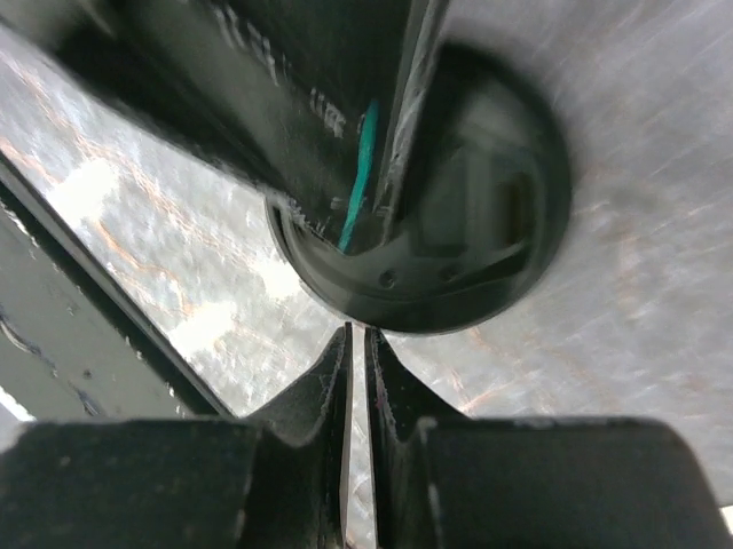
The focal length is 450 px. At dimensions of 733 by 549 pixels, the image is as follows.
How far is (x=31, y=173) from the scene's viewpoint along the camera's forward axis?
246 mm

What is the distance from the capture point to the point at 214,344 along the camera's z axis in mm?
276

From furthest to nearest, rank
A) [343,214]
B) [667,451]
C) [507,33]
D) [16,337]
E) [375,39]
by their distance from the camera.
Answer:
[16,337], [507,33], [343,214], [375,39], [667,451]

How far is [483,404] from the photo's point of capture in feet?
0.87

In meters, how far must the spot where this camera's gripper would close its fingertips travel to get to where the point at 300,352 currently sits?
0.13

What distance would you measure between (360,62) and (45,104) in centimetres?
22.9

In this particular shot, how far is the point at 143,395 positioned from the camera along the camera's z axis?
0.30 metres

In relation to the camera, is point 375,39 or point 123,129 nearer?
point 375,39

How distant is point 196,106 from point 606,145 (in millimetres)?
183

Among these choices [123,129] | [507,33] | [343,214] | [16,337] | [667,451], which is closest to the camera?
[667,451]

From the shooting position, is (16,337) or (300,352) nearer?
(300,352)

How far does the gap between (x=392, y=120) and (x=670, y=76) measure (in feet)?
0.54

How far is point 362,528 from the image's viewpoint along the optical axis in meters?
0.33

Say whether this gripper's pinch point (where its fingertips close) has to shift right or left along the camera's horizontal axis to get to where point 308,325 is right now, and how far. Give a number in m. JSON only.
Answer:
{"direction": "left", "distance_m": 0.030}

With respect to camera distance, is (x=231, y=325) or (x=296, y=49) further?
(x=231, y=325)

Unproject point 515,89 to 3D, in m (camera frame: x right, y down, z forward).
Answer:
(0.066, -0.081, 0.194)

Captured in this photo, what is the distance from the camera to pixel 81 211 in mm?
250

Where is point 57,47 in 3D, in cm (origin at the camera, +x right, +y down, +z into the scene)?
(-4.4, -3.3, 6.4)

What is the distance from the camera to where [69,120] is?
22.9 centimetres

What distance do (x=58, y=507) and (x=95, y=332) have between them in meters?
0.30

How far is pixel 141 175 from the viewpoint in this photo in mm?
236

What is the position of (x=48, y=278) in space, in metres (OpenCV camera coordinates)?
(-0.194, 0.002, 0.272)

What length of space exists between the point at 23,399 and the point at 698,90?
438mm

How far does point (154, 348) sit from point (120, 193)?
0.331 feet

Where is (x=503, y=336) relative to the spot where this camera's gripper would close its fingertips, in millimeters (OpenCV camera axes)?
(78, 13, 96)

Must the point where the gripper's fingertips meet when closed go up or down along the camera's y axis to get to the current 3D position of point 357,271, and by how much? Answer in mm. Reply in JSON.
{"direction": "up", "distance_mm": 22}

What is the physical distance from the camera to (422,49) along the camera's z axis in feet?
0.24
